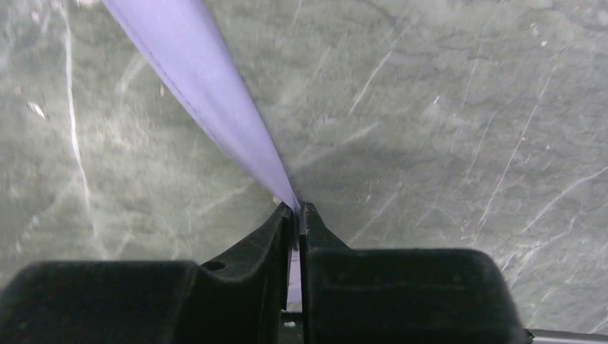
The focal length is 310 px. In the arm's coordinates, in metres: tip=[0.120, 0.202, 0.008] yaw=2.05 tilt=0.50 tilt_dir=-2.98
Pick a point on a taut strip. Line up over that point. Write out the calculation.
Taut strip: pixel (193, 72)
Where the gripper would land: (296, 205)
Gap right in the image ≈ -0.039 m
Gap up in the image ≈ 0.063 m
Image right, in the arm's axes = (cos(yaw), sin(yaw)) = (cos(2.05), sin(2.05)) = (-0.461, 0.887)
Image up, in the arm's axes = (-sin(yaw), cos(yaw)) = (-0.887, -0.461)
Move = gap right × image right + gap up × image up = -0.039 × (-0.461, 0.887) + 0.063 × (-0.887, -0.461) = (-0.038, -0.064) m
Goal = tip + move = (0.120, 0.202) + (-0.038, -0.064) = (0.082, 0.138) m
Distance to move = √((-0.038)² + (-0.064)²) = 0.074 m
Already lined up (within 0.02 m)? 0.074 ≥ 0.02, so no
